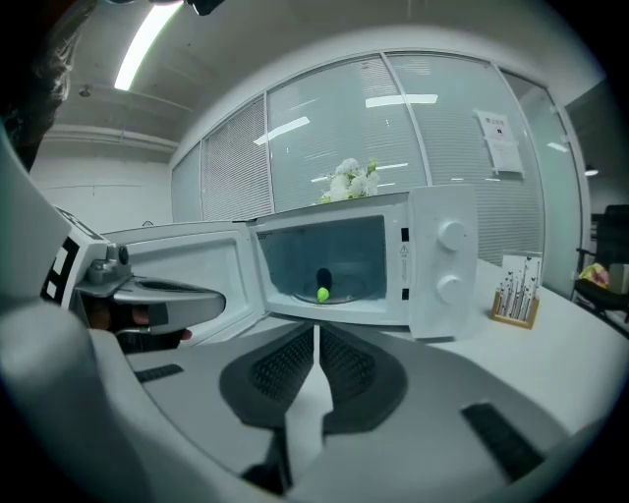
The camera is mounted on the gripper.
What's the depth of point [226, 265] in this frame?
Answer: 28.7 cm
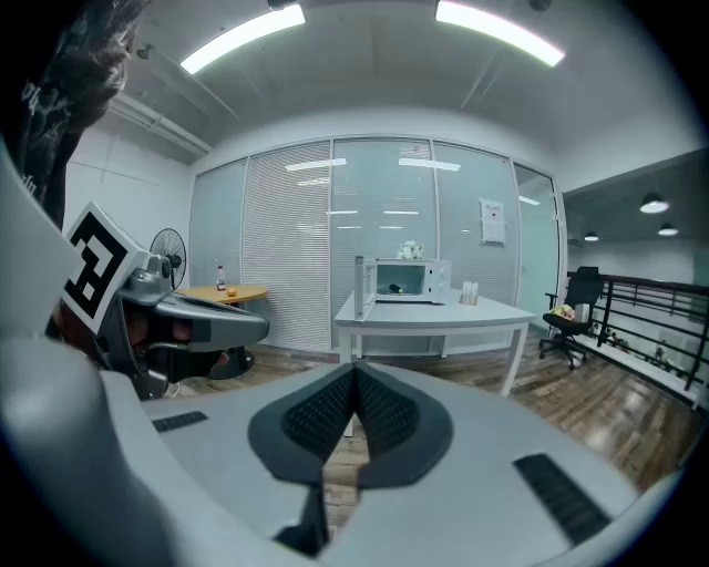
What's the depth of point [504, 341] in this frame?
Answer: 157.9 cm
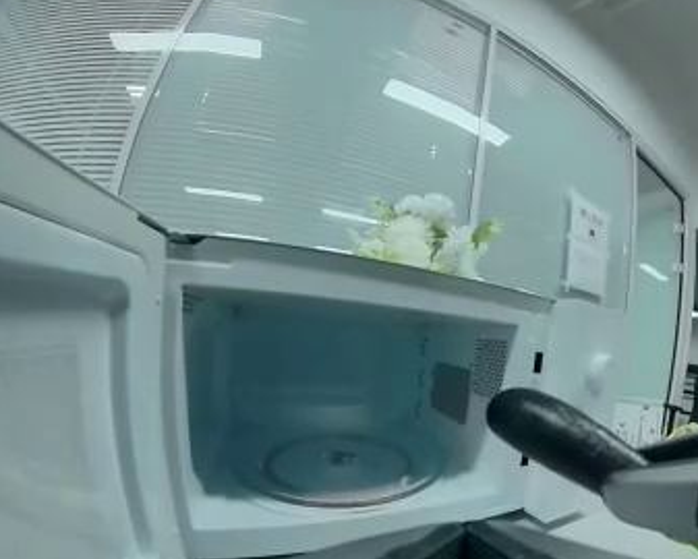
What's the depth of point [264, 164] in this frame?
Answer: 95.2 cm
